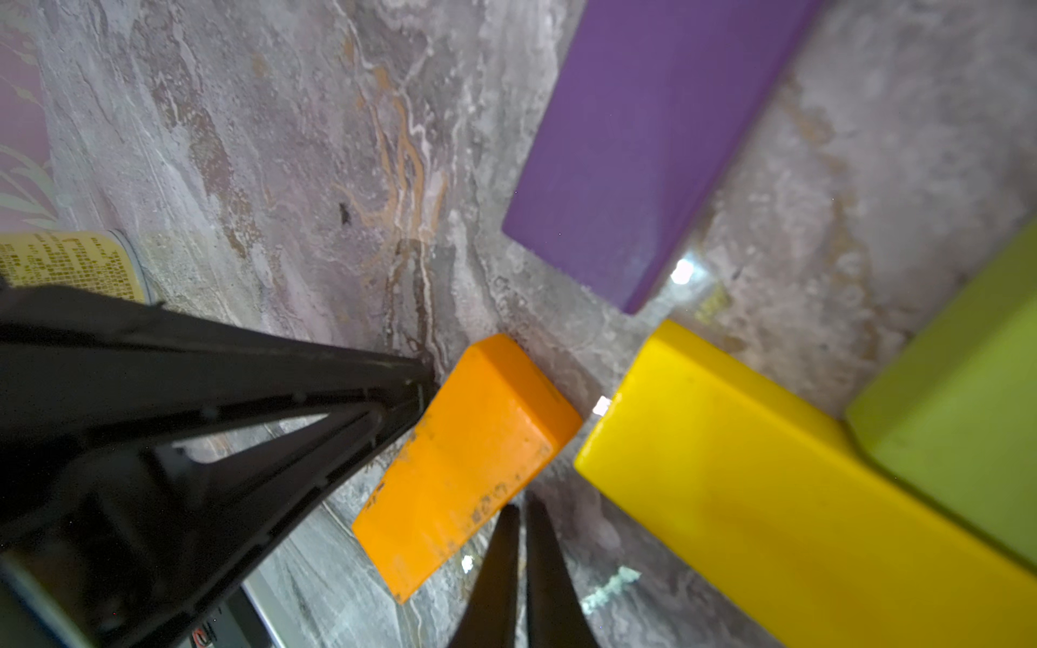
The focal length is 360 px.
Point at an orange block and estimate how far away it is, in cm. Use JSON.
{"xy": [498, 422], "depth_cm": 7.9}
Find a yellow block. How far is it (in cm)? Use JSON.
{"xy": [740, 473], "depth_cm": 5.6}
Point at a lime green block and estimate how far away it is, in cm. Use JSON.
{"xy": [941, 419], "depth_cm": 4.4}
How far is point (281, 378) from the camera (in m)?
0.076
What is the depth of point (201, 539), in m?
0.083
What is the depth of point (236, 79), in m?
0.130
